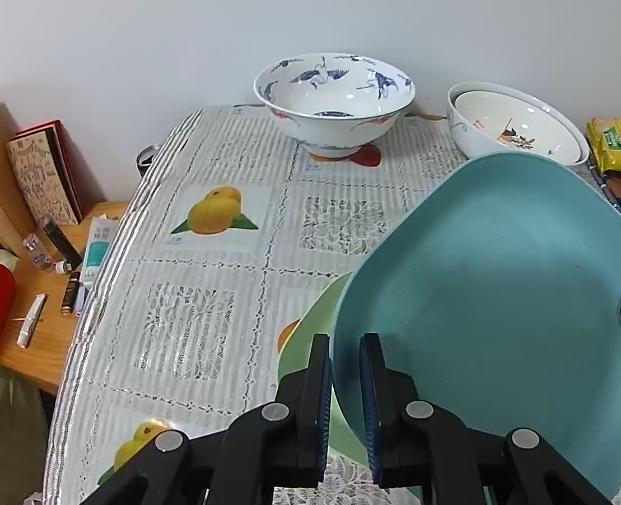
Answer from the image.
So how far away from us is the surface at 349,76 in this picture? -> 413 mm
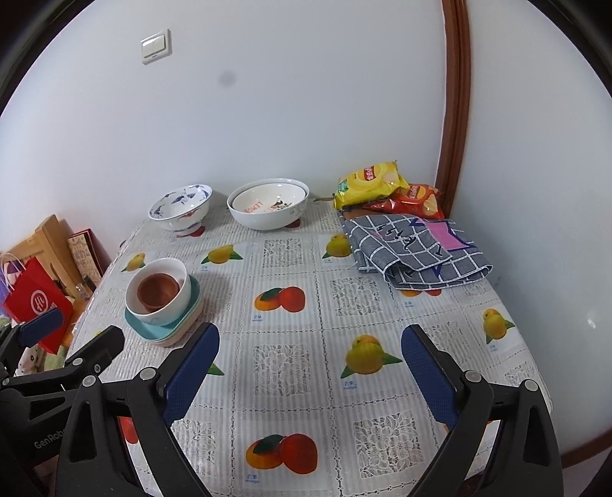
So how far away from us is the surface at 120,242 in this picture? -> 669 mm
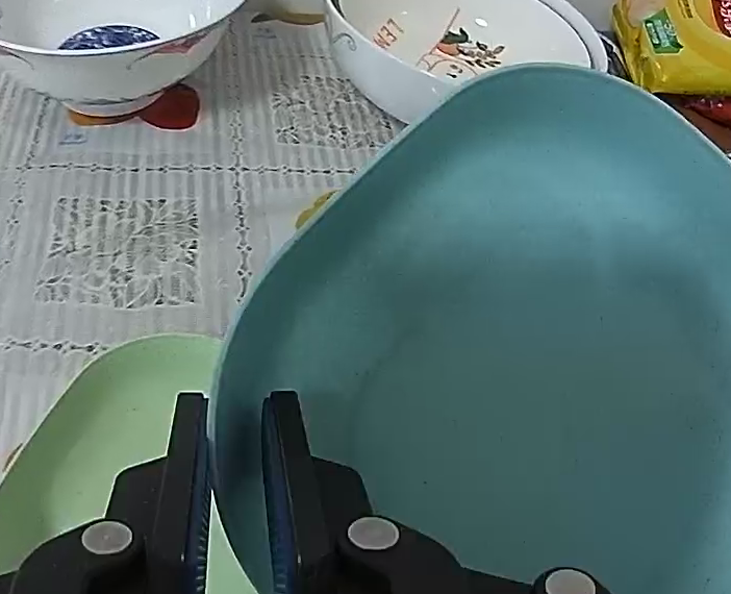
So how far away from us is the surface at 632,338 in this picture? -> 154 mm
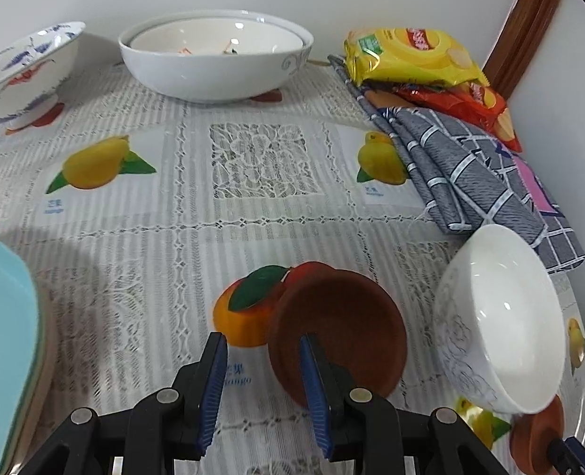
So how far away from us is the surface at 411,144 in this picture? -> 244 mm
